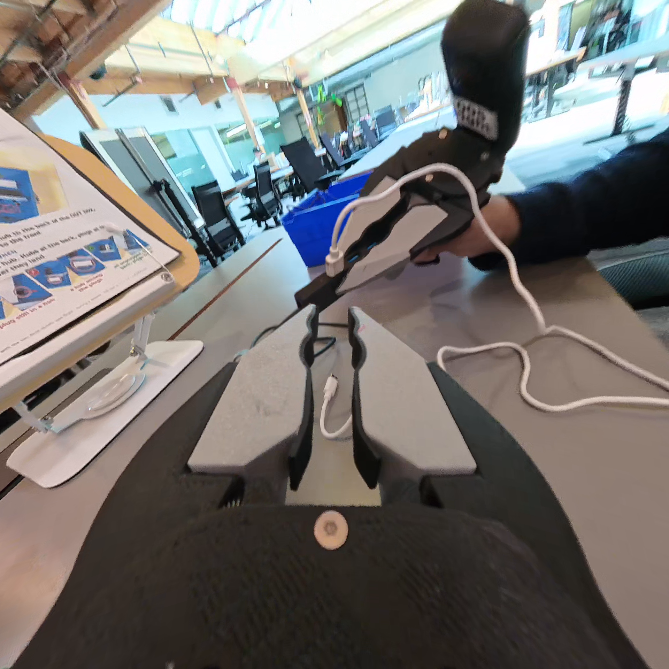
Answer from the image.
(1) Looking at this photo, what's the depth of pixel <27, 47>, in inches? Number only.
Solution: 153.9
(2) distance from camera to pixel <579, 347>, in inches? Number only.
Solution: 8.4
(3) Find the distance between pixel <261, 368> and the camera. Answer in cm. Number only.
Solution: 9.2
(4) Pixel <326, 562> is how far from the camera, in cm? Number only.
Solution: 4.6
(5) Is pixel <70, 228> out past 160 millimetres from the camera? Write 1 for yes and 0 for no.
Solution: 1
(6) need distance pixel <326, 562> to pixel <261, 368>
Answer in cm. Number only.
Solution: 5.7
